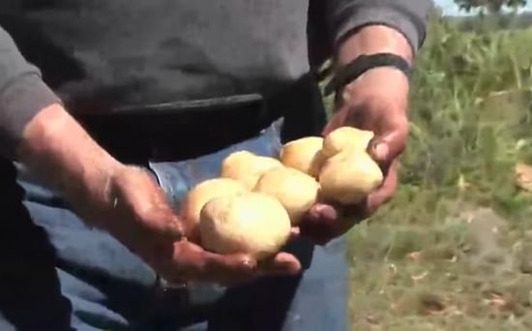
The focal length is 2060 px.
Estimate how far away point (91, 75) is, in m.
1.757
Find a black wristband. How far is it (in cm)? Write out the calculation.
Location: (364, 67)
Edges: (325, 86), (403, 58)
Size in pixels = √((403 - 325)² + (86 - 58)²) = 83 px
True size ≈ 7.4 cm
Depth = focal length × true size / size in pixels = 2060 × 7.4 / 83 = 183.7 cm
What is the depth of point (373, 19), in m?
1.860
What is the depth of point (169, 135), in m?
1.784
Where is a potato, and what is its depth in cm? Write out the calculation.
Location: (244, 225)
Edges: (199, 224), (290, 226)
Size in pixels = √((290 - 199)² + (226 - 224)²) = 91 px
True size ≈ 7.2 cm
Depth = focal length × true size / size in pixels = 2060 × 7.2 / 91 = 163.0 cm
